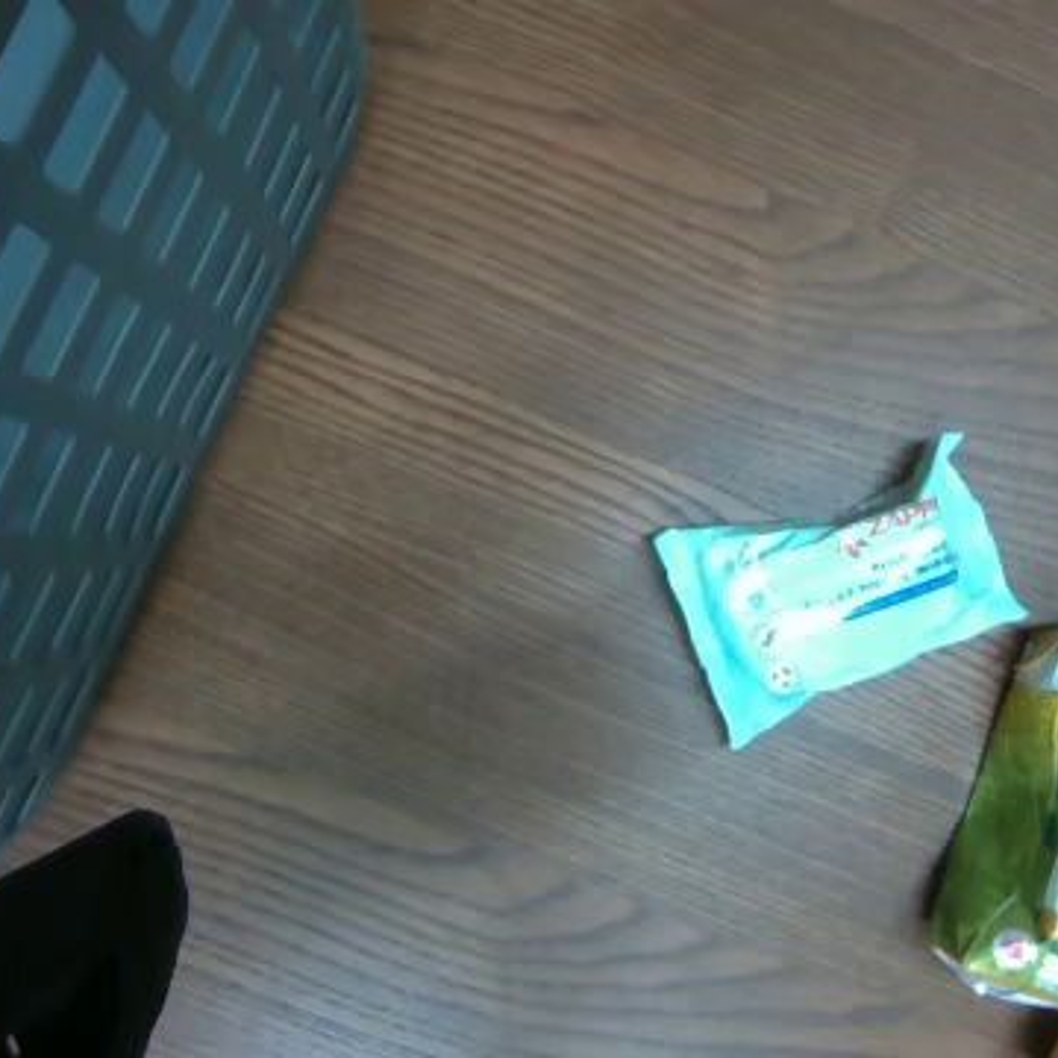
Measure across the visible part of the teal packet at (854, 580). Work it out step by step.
Physical size ≈ 12.1 cm
Edges: (694, 642), (988, 530)
Apparent size = √((988 − 694)² + (642 − 530)²) = 315 px
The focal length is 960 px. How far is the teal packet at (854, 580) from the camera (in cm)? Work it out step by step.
Distance from the camera = focal length × physical size / apparent size = 960 × 12.1 / 315 = 36.9 cm
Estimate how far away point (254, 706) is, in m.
0.359
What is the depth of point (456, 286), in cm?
37.4
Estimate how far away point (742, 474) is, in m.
0.380
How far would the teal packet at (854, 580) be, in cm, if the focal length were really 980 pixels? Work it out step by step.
Distance from the camera = focal length × physical size / apparent size = 980 × 12.1 / 315 = 37.6 cm
